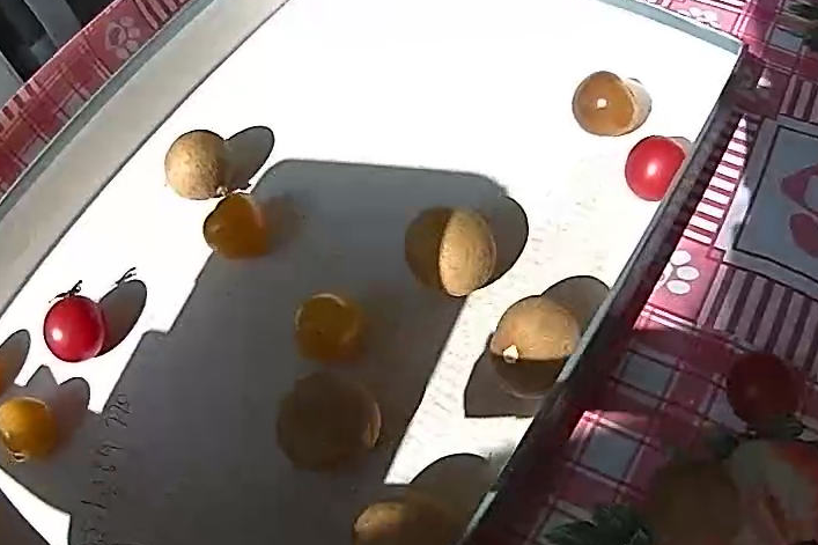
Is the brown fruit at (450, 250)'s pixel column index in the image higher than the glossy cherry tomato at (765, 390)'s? no
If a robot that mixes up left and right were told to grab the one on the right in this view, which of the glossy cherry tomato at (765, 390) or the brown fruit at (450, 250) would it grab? the brown fruit
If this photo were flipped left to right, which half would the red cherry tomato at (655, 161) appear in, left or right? left
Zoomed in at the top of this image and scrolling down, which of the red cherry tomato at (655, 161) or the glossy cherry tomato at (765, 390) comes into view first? the red cherry tomato
